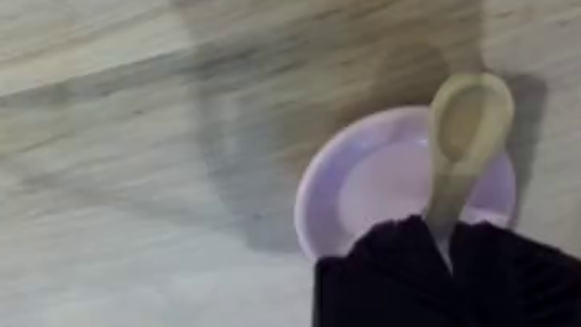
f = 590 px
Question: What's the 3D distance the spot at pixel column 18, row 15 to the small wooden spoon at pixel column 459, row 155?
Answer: 0.15 metres

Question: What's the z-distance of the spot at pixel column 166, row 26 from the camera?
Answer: 0.18 metres

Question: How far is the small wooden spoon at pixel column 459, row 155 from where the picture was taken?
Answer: 0.20 metres

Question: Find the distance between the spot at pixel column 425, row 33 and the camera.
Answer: 0.19 metres

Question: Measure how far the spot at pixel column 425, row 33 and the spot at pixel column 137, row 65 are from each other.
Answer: 0.09 metres

